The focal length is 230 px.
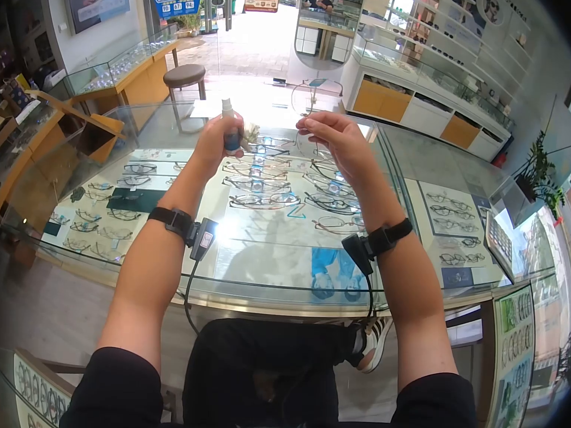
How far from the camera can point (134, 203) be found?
61.5cm

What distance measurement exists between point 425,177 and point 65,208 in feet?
4.813

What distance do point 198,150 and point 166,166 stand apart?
0.463m

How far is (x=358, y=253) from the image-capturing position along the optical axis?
1.163 ft

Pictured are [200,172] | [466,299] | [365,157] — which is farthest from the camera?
[466,299]

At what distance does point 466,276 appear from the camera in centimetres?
63.7

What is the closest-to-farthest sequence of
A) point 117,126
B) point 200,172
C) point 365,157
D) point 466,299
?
point 365,157
point 200,172
point 117,126
point 466,299

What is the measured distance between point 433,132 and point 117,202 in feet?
9.555

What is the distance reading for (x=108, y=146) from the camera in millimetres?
442

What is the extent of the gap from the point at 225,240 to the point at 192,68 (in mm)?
1551

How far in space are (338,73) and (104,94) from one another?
2344mm

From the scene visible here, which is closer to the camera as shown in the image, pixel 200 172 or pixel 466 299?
pixel 200 172

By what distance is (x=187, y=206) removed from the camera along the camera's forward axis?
33.1cm

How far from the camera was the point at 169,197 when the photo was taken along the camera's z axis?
319mm

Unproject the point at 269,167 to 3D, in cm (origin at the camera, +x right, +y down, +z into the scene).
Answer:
(-3.4, -9.9, 48.0)

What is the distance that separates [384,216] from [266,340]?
395 millimetres

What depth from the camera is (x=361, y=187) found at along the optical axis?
331mm

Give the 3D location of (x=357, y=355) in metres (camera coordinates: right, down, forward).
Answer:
(0.224, 0.413, 0.560)

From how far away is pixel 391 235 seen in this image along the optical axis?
315 mm

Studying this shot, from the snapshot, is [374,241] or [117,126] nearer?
[374,241]

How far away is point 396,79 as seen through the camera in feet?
5.624

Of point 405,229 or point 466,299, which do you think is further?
point 466,299

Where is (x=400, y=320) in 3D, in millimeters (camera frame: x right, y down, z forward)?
(181, 161, 294)
